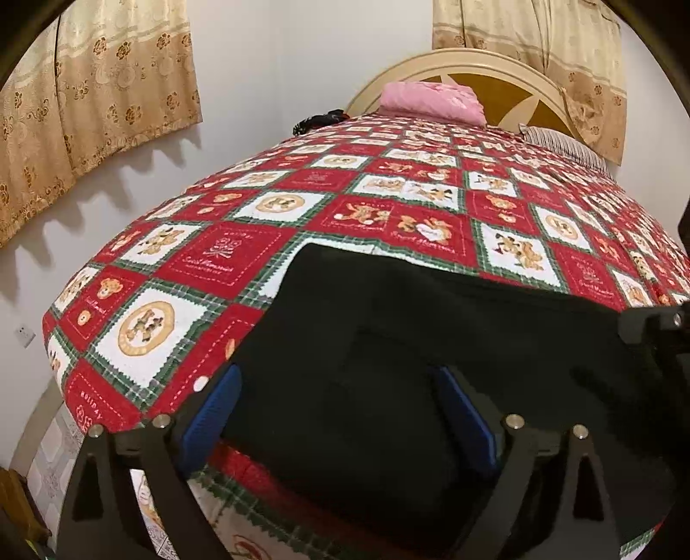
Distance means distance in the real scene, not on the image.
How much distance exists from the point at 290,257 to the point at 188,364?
0.110m

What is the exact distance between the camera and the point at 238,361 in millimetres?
117

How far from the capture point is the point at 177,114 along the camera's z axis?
2.748 ft

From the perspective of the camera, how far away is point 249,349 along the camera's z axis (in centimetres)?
12.1

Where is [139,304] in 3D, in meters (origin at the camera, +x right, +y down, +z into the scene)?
(-0.159, 0.008, 0.168)

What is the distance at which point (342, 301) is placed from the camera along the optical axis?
13.9cm

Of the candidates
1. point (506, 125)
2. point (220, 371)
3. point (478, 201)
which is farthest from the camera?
point (506, 125)

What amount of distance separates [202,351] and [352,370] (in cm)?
9.0

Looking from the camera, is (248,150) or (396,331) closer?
(396,331)

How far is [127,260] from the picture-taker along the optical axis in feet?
0.712

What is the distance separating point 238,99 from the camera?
3.977 feet

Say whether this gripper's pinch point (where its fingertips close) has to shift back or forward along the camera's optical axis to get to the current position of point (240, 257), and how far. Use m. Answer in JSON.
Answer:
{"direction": "forward", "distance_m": 0.074}

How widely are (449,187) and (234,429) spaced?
0.357m

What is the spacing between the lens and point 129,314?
0.528ft

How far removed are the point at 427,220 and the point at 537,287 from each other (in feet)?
0.409

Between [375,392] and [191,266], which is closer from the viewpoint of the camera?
[375,392]

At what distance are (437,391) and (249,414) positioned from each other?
80 millimetres

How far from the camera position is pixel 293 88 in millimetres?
1535

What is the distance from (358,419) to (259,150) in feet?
6.162

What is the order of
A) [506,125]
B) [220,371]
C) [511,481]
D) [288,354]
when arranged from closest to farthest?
[511,481] < [220,371] < [288,354] < [506,125]

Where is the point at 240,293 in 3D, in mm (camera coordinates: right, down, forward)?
(-67, -1, 175)

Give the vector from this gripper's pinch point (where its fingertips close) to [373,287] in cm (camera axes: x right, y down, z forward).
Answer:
(2.0, -3.9, 1.3)

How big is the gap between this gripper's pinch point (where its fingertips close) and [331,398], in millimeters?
29

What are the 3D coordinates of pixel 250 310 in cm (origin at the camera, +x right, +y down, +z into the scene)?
(-5.5, 1.1, 16.2)

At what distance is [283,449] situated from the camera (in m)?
0.088

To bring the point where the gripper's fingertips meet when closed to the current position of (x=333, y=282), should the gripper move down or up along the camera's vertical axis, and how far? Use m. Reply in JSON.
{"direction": "up", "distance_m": 0.041}

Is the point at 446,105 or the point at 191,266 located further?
the point at 446,105
